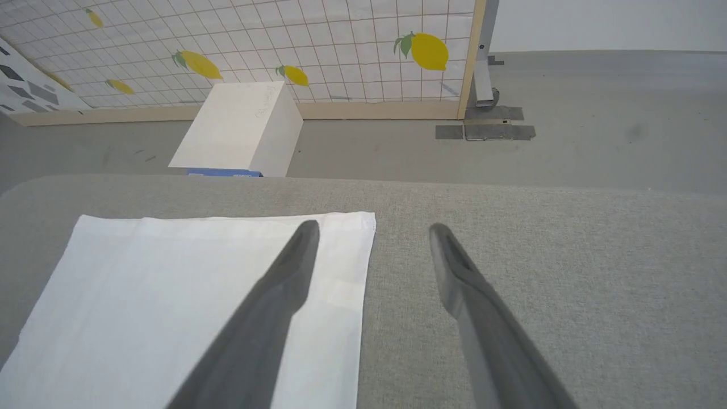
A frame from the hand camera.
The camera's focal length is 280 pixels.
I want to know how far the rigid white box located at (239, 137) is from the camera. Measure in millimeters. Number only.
653

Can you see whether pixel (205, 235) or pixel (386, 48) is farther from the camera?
pixel (386, 48)

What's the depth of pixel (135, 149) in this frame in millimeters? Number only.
911

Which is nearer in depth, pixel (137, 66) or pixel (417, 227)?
pixel (417, 227)

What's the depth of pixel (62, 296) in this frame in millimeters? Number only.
265

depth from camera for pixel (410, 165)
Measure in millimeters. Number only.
692

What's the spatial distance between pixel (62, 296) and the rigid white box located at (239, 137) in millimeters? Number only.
461

